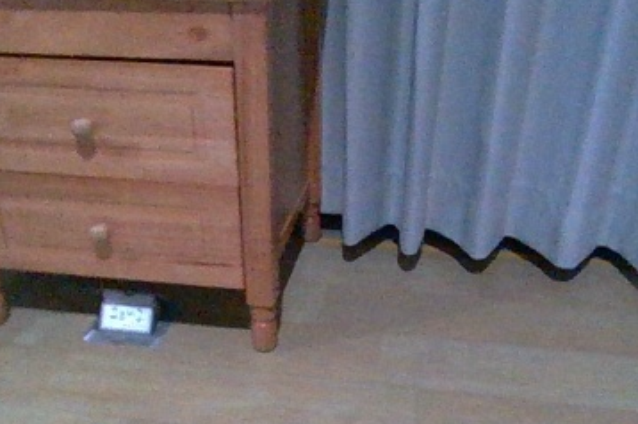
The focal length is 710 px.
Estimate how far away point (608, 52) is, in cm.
97.7
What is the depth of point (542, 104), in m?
1.050
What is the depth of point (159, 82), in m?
0.823
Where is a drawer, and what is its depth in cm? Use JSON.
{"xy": [25, 114], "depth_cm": 86.2}
